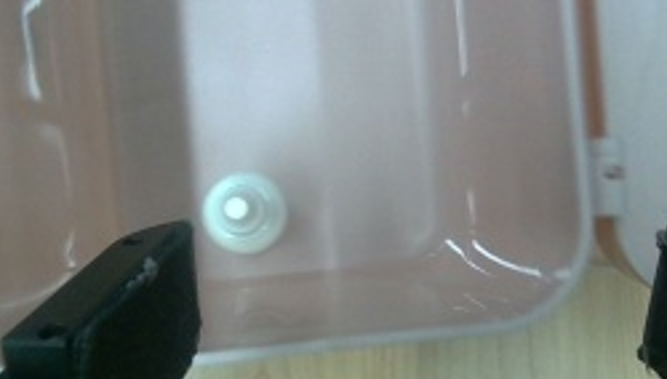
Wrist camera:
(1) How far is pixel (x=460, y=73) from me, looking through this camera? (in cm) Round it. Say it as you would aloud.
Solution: twenty-seven centimetres
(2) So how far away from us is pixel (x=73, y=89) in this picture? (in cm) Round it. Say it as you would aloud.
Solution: twenty-four centimetres
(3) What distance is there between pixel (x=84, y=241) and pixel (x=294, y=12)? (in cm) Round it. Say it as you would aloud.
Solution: thirteen centimetres
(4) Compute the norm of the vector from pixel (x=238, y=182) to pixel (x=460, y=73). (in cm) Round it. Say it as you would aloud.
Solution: eleven centimetres
